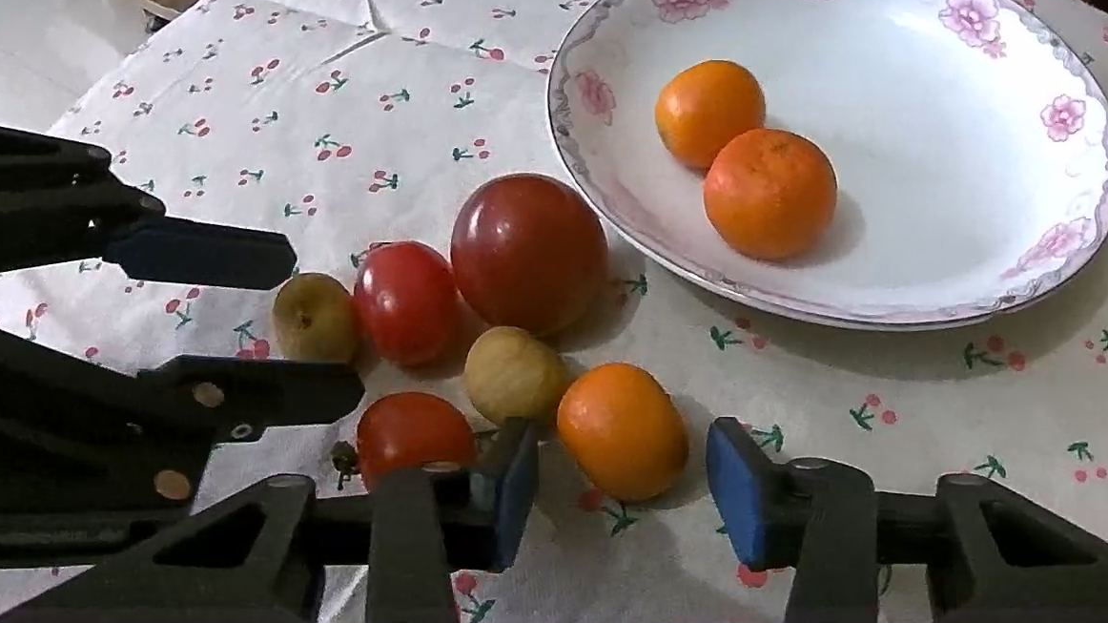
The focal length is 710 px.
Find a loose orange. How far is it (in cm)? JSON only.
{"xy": [622, 433], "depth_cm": 14.6}
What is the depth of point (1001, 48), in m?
0.228
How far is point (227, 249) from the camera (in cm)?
17.2
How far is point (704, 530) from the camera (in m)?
0.157
